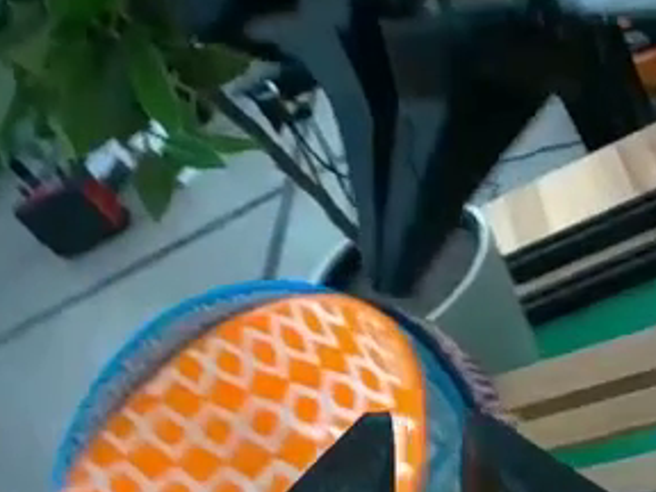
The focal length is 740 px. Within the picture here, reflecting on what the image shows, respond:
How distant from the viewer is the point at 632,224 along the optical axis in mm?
547

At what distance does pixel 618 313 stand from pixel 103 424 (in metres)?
0.409

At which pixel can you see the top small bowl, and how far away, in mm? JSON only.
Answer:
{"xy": [240, 456], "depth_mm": 189}

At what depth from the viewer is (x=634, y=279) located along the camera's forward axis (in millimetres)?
517

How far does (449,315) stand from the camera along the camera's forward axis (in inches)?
16.14

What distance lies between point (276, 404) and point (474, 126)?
9.2 cm

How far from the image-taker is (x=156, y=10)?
0.966ft

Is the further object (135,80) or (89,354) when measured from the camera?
(89,354)

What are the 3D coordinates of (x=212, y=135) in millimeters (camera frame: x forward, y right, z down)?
(337, -51, -48)

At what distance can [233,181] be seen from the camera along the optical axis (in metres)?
3.476

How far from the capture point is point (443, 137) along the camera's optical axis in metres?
0.198

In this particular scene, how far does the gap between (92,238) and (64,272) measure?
252mm

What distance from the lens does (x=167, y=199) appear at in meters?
0.350

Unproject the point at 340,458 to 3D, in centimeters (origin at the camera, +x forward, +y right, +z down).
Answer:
(8.6, 0.2, 2.5)

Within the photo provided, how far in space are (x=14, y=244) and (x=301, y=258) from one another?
2.855 m

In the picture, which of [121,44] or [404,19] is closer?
[404,19]

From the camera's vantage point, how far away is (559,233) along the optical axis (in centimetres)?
58.1

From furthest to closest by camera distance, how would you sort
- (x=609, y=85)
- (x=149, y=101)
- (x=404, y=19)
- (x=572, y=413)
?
(x=609, y=85) > (x=149, y=101) > (x=572, y=413) > (x=404, y=19)
